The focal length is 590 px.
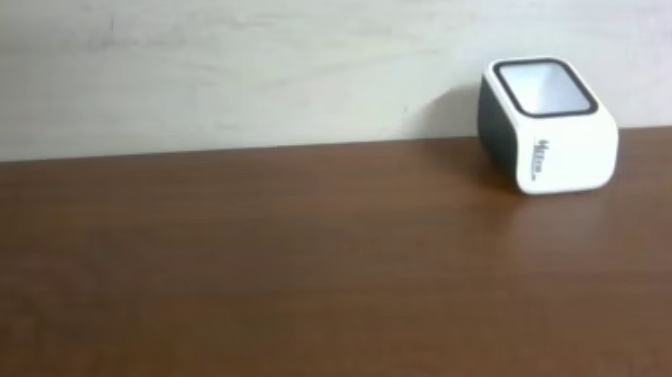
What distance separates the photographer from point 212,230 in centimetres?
47.9

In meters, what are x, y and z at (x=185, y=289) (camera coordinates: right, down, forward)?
(-0.108, 0.073, 0.407)

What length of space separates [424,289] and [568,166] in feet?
0.654

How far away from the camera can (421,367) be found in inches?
13.48

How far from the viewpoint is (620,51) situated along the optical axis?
0.637 meters

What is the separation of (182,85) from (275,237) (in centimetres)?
22.4

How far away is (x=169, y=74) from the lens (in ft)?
1.940

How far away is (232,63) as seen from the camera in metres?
0.594

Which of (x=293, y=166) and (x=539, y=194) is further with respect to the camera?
(x=293, y=166)

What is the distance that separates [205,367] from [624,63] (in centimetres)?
53.9

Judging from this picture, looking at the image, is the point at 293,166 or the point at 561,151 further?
the point at 293,166

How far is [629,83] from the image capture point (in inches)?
25.77

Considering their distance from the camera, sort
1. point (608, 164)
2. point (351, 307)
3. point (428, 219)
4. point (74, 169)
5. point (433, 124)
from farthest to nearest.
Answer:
point (433, 124), point (74, 169), point (608, 164), point (428, 219), point (351, 307)

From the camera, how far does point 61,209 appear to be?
0.509 meters

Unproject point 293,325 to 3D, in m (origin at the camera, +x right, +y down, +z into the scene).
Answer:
(-0.028, 0.089, 0.373)

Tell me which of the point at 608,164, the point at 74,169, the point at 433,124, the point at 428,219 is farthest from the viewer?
the point at 433,124

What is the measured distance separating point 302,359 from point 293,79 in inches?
13.42

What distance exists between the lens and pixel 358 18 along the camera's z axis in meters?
0.589

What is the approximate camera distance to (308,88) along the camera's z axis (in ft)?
2.018

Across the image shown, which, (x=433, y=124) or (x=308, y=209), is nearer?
(x=308, y=209)

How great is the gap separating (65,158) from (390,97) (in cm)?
35.7

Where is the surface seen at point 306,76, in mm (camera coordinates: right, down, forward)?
(-32, -116, 609)

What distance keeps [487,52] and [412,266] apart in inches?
11.28
